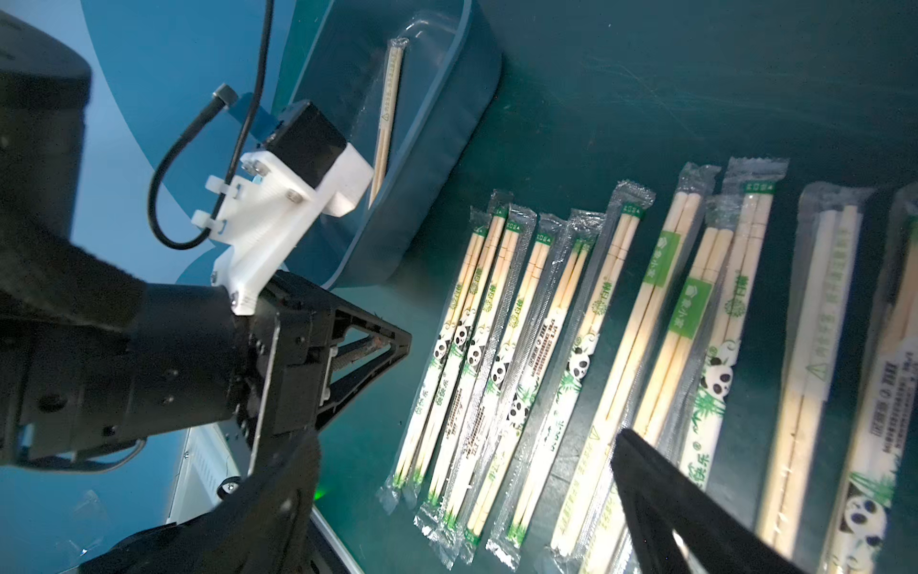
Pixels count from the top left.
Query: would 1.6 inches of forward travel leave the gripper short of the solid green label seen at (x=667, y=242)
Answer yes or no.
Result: yes
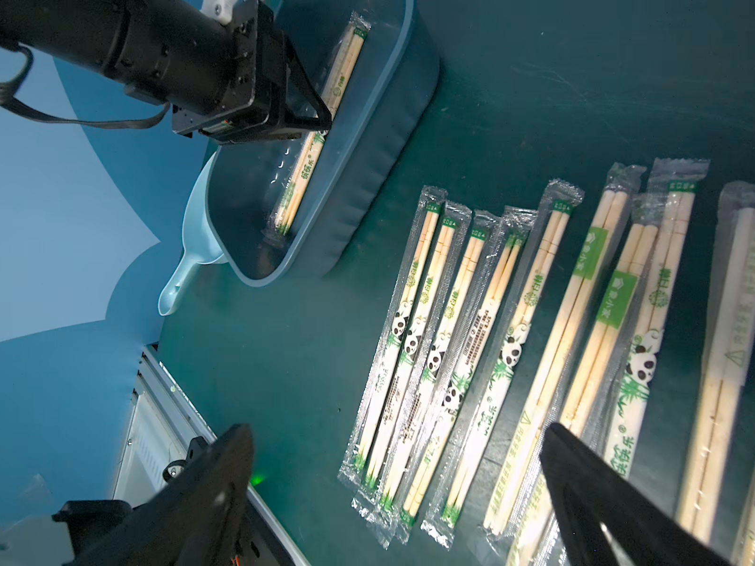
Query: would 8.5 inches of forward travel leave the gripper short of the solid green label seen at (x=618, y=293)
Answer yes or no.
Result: no
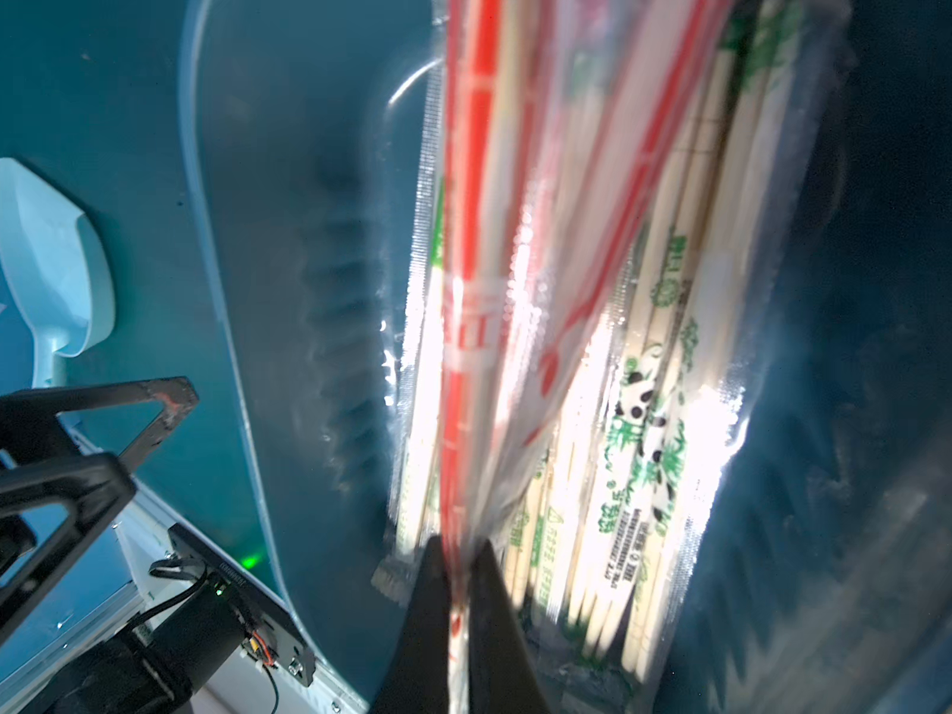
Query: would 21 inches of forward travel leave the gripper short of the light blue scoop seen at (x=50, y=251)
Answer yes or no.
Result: no
